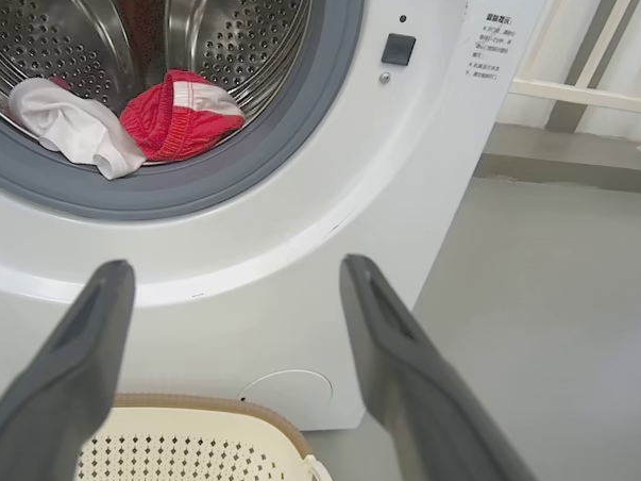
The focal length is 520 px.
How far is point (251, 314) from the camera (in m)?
0.485
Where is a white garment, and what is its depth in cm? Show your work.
Location: (66, 120)
Opposite edges: (11, 94), (143, 161)
Apparent size = sqrt((143 - 11)^2 + (161 - 94)^2) = 148 px
True size: about 11.5 cm
Depth = focal length * true size / apparent size = 520 * 11.5 / 148 = 40.4 cm
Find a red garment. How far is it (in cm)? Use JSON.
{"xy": [180, 115], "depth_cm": 46.0}
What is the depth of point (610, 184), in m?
1.451
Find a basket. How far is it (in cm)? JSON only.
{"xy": [198, 466], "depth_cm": 52.1}
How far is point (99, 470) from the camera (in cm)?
50.4
